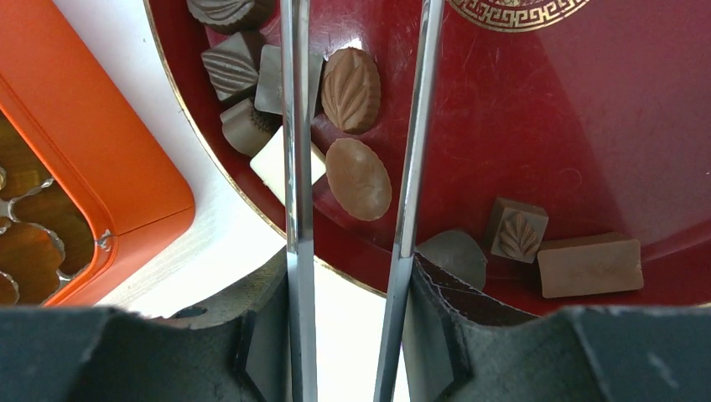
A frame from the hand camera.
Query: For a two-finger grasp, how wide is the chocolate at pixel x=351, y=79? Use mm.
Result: 24 millimeters.
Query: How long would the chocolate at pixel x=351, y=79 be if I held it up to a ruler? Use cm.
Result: 3.4 centimeters.
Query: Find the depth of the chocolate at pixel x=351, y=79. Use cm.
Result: 14.5 centimeters.
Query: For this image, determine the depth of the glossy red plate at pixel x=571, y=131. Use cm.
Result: 14.5 centimeters.
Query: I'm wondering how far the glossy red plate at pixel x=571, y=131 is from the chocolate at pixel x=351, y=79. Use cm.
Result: 9.1 centimeters.
